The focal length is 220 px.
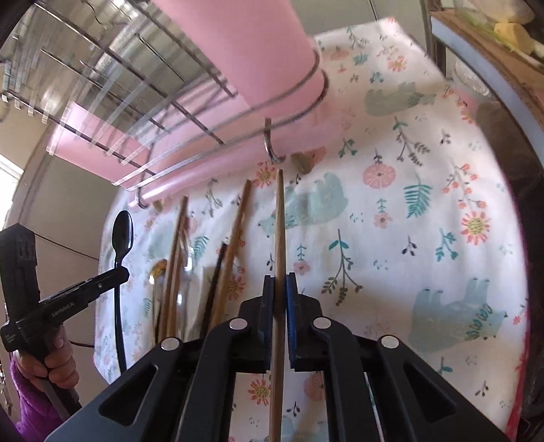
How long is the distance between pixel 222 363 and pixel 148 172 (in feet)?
0.68

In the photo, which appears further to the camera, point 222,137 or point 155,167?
point 155,167

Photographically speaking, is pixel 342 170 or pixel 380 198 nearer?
pixel 380 198

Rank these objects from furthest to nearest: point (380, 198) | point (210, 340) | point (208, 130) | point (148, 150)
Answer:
point (148, 150), point (208, 130), point (380, 198), point (210, 340)

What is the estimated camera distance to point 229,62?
9.7 centimetres

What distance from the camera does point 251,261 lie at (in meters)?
0.16

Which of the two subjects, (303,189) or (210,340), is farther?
(303,189)

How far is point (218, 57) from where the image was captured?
95 millimetres

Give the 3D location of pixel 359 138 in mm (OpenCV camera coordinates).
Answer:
(66, -62, 150)

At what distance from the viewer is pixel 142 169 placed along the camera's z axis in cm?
19.5

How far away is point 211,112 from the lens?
7.61 inches

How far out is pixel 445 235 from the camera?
9.9 centimetres

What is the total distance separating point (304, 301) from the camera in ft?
0.32

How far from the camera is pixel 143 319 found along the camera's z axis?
204mm

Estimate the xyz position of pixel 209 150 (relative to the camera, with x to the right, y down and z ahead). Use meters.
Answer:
(-0.051, -0.058, 0.171)

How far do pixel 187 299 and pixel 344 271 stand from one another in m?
0.14

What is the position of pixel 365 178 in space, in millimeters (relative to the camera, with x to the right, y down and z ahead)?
(63, -29, 138)

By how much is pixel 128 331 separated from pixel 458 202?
1.152ft

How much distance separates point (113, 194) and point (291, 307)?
1.03 meters

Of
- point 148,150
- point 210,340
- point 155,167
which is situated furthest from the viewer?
point 148,150

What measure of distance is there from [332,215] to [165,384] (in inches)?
5.14

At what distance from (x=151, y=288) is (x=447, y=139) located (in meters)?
0.31

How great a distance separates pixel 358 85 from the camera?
167 mm
